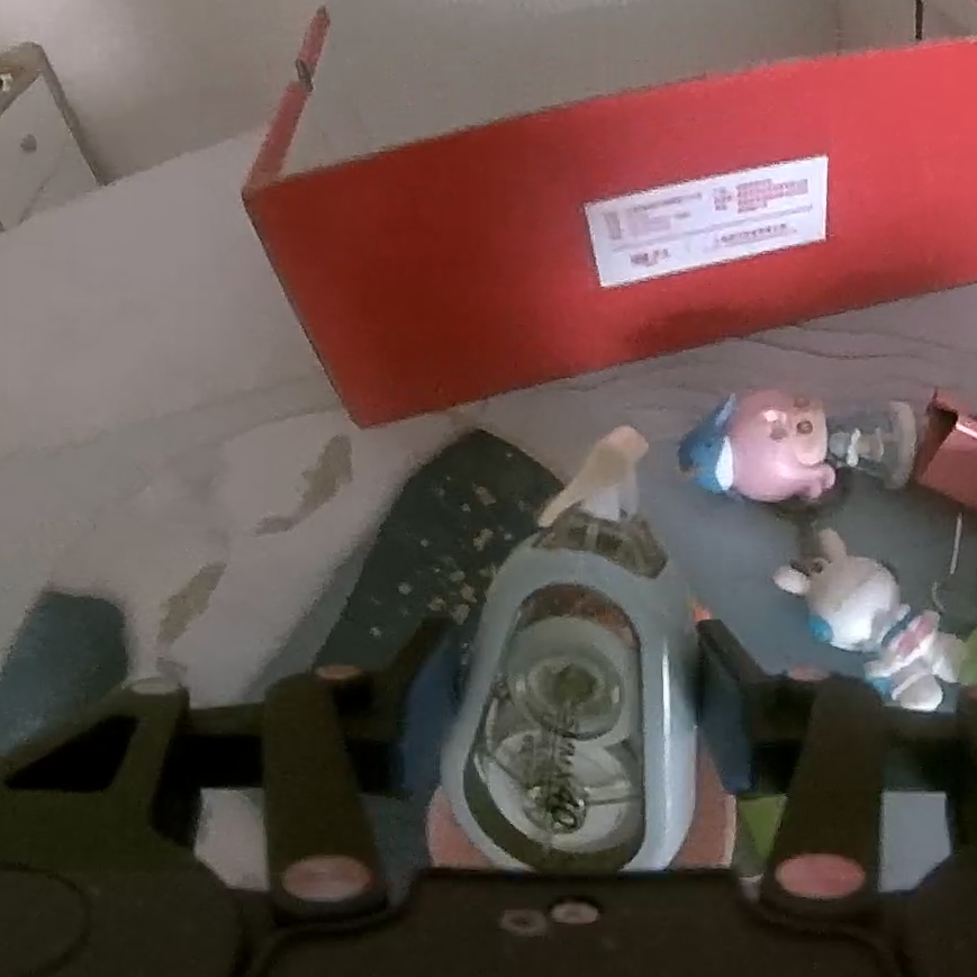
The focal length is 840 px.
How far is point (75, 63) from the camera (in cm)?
102.9
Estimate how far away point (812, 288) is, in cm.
29.6
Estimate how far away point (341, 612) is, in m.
0.259
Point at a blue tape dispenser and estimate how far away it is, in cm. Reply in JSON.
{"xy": [568, 732], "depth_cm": 10.9}
